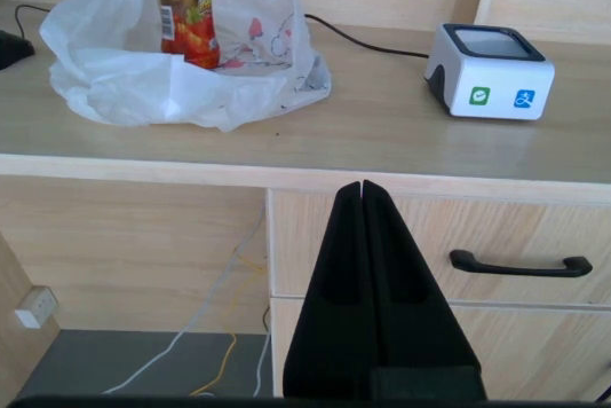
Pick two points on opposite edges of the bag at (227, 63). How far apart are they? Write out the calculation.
Real size ~ 25.0 cm
Endpoints: (54, 63), (325, 63)
Apparent size = 325 - 54 = 271 px
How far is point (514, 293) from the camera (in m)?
0.386
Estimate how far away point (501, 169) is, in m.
0.303
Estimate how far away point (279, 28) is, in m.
0.458
